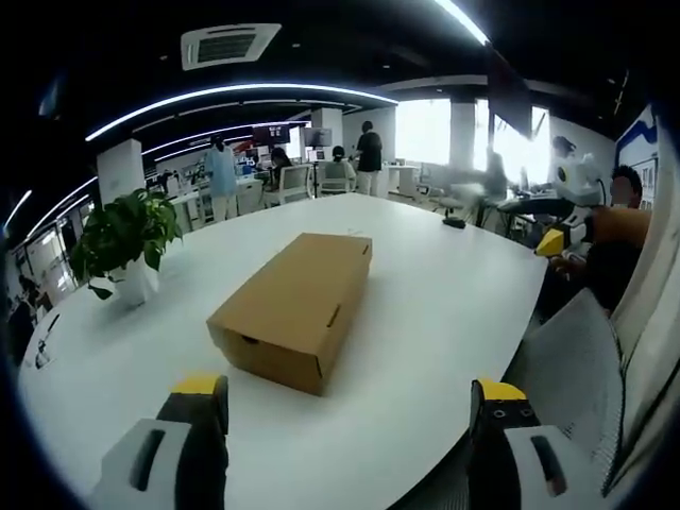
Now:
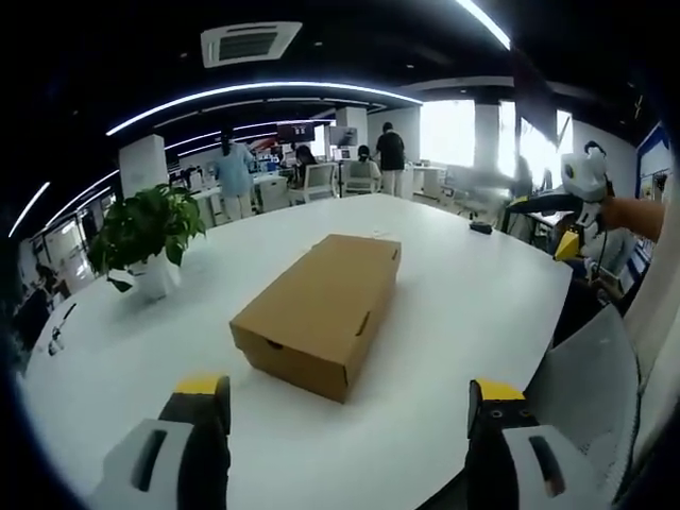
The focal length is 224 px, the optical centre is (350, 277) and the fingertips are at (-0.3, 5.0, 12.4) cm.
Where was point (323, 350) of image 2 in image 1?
[296, 342]
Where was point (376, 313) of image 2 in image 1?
[347, 306]
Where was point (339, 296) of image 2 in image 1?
[311, 290]
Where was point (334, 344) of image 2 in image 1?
[306, 336]
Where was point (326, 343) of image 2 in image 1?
[299, 336]
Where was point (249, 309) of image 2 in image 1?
[224, 307]
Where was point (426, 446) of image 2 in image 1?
[405, 437]
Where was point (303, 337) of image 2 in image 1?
[277, 331]
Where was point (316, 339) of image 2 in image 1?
[289, 331]
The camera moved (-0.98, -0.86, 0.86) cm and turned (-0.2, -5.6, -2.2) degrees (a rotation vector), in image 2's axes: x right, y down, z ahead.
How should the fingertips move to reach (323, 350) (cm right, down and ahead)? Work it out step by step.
Match in image 1: (296, 342)
Lens distortion: small
With the camera's turn undone = (296, 342) rotated by (0.2, 5.6, 2.2) degrees = (316, 338)
Disparity in y = 338 - 350 = -12 px
Pixels from centre = 338 - 277 = 61 px
Depth = (focal length * move down - pixels from centre * move ahead) / disparity = (224 * (-0.86) - 61 * 0.86) / (-12) = (-192.64 - 52.46) / (-12) = -245.1 / (-12) = 20.4 cm
Right of the camera: about -2.6 cm
Down from the camera: about 7.0 cm
Offset = (right, down, depth) - fingertips = (-2.6, 7.0, 20.4) - (-0.3, 5.0, 12.4) = (-2.3, 2.0, 8.0) cm
Would closing now pinch that exact spot? no
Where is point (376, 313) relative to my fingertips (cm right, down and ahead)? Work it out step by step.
Match in image 1: (347, 306)
Lens distortion: small
With the camera's turn undone = (347, 306) rotated by (0.2, 5.6, 2.2) degrees = (368, 306)
Disparity in x = 368 - 376 = -8 px, too small to triangulate
Depth by eye: about 30.5 cm
Right of the camera = (x - centre x) * depth / focal length = (376 - 350) * 30.5 / 224 = 3.5 cm
Down from the camera = (y - centre y) * depth / focal length = (313 - 277) * 30.5 / 224 = 4.9 cm
Offset = (right, down, depth) - fingertips = (3.5, 4.9, 30.5) - (-0.3, 5.0, 12.4) = (3.8, -0.1, 18.1) cm
Would closing now pinch that exact spot? no
